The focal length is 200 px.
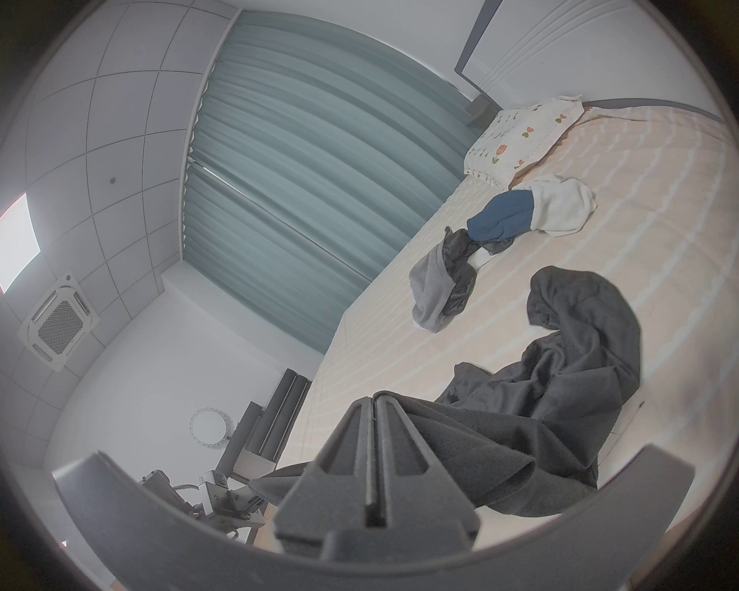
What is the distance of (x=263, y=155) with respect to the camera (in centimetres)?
139.1

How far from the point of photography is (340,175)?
4.661ft

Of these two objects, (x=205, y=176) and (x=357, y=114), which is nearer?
(x=357, y=114)

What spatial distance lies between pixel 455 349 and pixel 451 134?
152.9cm

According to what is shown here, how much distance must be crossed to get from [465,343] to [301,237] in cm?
180.2

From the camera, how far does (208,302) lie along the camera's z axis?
7.757 feet

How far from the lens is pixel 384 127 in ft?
3.77

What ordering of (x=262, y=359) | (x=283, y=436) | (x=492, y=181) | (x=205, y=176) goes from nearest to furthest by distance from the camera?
(x=492, y=181) < (x=205, y=176) < (x=283, y=436) < (x=262, y=359)

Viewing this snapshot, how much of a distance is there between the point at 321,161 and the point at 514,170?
140.0 cm

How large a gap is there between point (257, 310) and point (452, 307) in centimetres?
289.7

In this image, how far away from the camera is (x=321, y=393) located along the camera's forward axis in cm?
100.9

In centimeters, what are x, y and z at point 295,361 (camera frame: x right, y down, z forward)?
(-106.0, 94.2, 270.7)

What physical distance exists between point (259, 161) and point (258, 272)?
1.26 metres

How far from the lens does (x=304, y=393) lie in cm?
248.6

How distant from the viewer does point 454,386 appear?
1.021 feet

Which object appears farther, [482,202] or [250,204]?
[250,204]

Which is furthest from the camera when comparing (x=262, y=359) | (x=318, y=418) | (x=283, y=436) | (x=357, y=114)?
(x=262, y=359)

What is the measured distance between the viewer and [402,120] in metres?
1.10

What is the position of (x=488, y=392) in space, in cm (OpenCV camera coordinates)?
(16.6, 13.4, 23.5)

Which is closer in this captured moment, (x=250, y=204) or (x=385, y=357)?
(x=385, y=357)

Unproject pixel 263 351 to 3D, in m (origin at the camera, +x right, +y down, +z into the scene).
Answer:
(-1.450, 0.763, 2.511)

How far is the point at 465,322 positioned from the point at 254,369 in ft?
9.81

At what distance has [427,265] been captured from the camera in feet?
1.67
